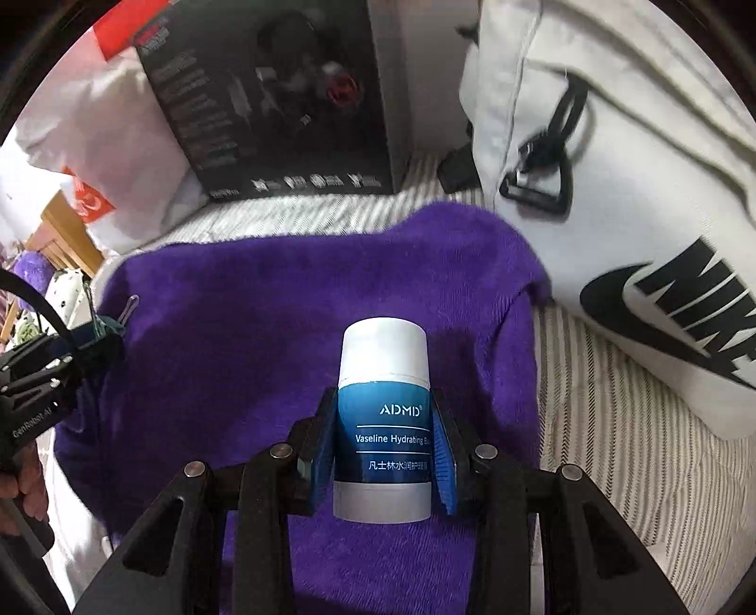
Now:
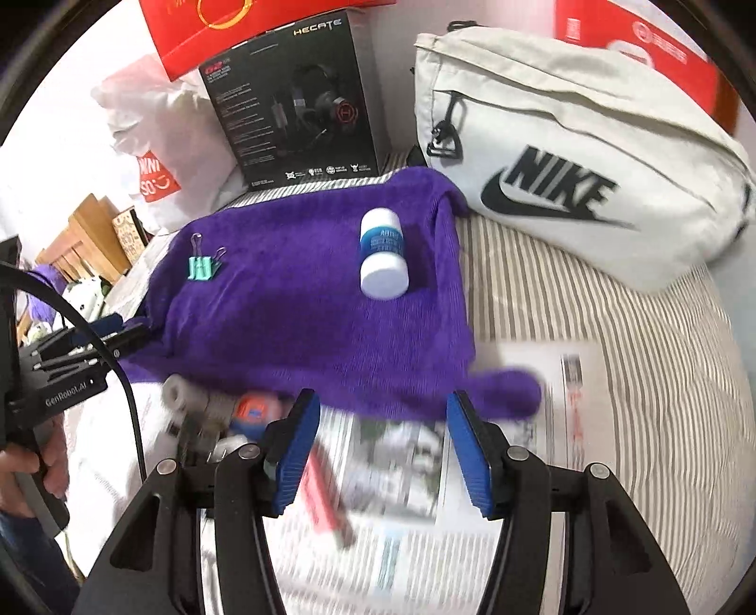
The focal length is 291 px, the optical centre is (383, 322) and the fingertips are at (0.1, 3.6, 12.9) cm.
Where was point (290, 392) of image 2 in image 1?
out of view
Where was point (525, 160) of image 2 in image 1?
[687, 263]
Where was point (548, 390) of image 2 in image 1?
out of view
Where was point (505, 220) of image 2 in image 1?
[610, 337]
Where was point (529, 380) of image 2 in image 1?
out of view
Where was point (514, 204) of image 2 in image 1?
[635, 322]
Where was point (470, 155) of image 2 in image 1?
[586, 215]
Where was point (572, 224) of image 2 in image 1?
[707, 376]
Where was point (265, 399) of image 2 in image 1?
out of view
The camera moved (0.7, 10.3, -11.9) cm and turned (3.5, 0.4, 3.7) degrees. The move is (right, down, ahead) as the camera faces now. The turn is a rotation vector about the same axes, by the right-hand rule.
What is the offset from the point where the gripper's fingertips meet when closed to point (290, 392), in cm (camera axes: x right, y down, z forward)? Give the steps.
Match in image 1: out of view, so can't triangulate
Estimated depth ~ 17.8 cm
Right of the camera ~ -6.1 cm
Down from the camera ~ 4.6 cm
From the fingertips = (right, down, depth) - fingertips = (-6.1, 4.6, 17.8) - (0.1, 3.6, 12.9) = (-6.2, 1.0, 4.9) cm
Would closing now pinch that exact spot? no
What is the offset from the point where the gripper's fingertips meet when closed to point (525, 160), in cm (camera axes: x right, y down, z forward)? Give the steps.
Match in image 1: (687, 263)
Lens distortion: too large to triangulate
Estimated depth ~ 19.0 cm
Right of the camera ~ 11.5 cm
Down from the camera ~ -13.1 cm
From the fingertips = (right, down, depth) - fingertips = (11.5, -13.1, 19.0) - (0.1, 3.6, 12.9) = (11.4, -16.7, 6.1) cm
Would closing now pinch that exact spot? no
